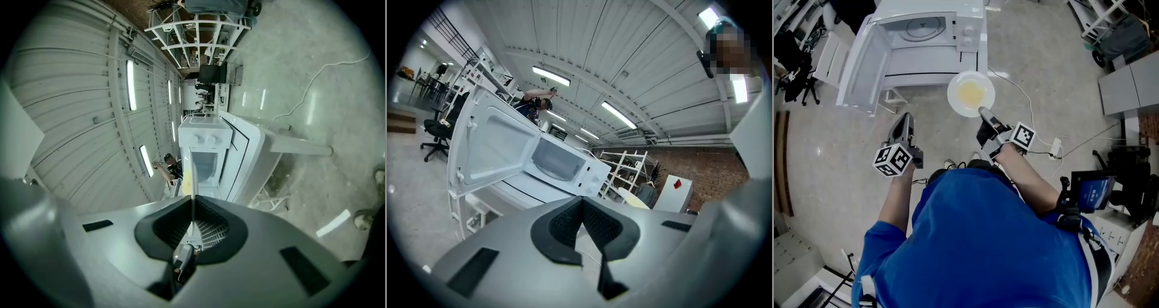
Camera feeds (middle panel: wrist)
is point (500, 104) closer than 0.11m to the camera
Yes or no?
No
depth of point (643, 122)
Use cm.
Roughly 229.2cm
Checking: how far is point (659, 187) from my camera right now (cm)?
Roughly 162.7cm
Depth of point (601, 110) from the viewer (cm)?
Roughly 303.3cm
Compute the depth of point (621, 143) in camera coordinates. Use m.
Roughly 4.234m
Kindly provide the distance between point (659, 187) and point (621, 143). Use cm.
Roughly 289.0cm
